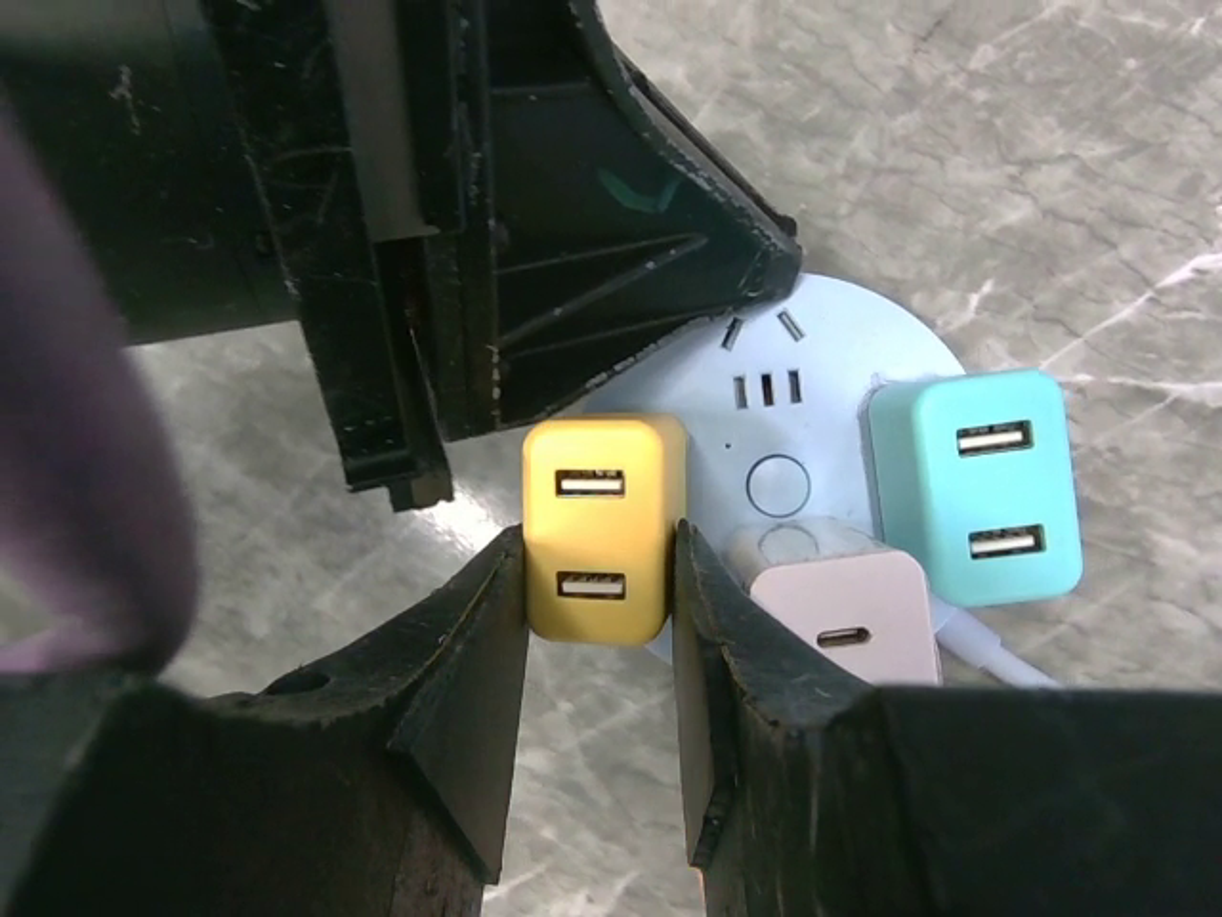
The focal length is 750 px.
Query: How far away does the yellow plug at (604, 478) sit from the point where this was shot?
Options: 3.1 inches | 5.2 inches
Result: 5.2 inches
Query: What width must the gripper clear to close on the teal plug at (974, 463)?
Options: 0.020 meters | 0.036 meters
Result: 0.036 meters
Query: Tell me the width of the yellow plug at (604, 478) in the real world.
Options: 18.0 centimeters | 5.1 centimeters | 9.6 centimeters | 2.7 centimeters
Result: 2.7 centimeters
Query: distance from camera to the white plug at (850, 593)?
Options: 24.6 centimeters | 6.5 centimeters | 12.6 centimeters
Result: 12.6 centimeters
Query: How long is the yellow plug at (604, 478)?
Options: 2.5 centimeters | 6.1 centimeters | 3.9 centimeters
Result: 3.9 centimeters
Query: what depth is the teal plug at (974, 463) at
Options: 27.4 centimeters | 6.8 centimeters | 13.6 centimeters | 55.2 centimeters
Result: 13.6 centimeters
